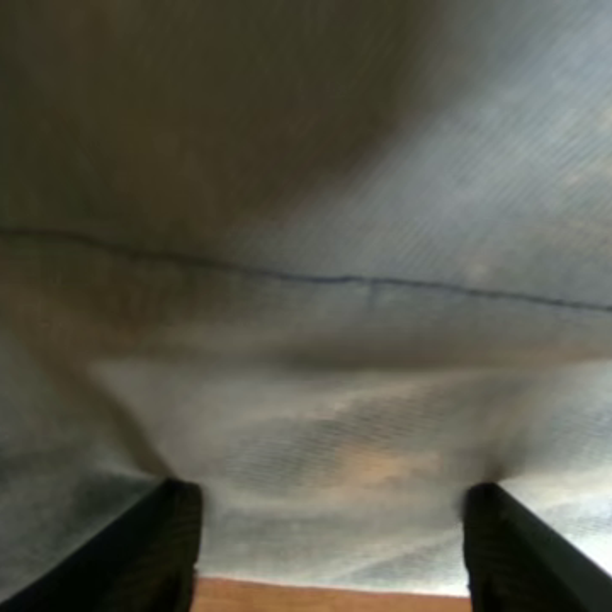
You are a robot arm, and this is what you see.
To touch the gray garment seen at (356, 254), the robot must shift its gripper 0 centimeters to the right, 5 centimeters up and 1 centimeter back.
